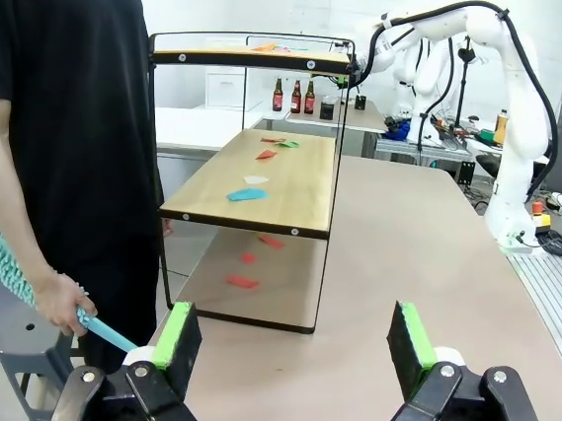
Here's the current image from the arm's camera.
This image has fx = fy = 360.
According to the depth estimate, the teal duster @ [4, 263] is 49.6 centimeters from the camera.
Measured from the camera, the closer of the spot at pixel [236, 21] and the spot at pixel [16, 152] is the spot at pixel [16, 152].
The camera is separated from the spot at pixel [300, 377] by 39.6 centimeters.
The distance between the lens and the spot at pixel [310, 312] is 49.9 centimeters.
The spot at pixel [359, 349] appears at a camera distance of 43.7 centimeters.
